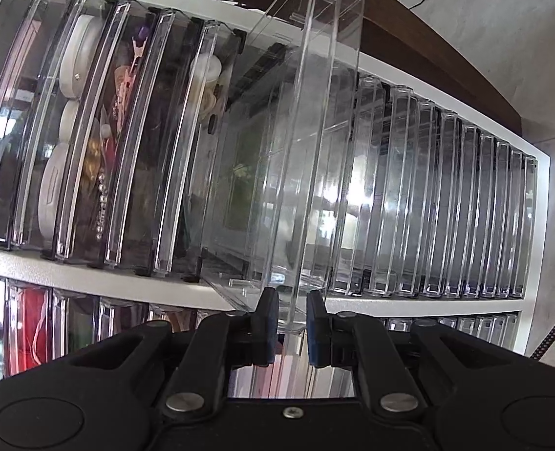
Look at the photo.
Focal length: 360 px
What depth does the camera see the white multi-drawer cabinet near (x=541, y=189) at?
roughly 20.1in
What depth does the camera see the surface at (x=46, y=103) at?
roughly 10.0in
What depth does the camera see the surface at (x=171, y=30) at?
roughly 11.3in
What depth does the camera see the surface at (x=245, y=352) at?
roughly 3.9in
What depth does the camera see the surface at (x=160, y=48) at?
roughly 11.3in
